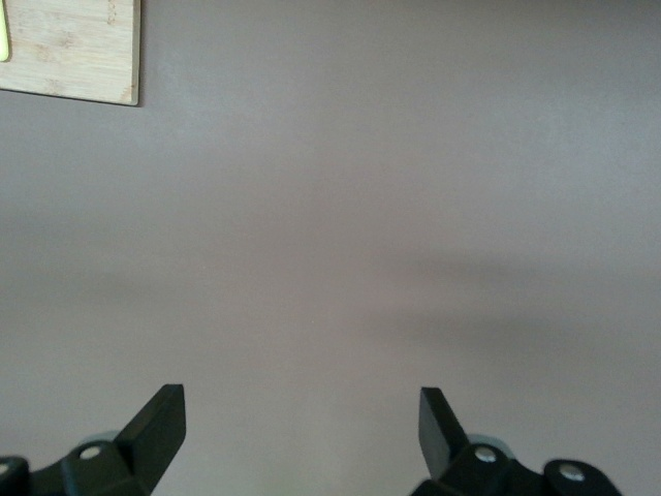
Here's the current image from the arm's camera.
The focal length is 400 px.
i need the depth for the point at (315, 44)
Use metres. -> 0.49
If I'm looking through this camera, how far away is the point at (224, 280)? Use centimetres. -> 56
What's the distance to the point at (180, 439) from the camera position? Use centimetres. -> 15
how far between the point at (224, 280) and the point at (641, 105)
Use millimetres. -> 587
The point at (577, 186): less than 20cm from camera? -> no
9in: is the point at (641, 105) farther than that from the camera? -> yes
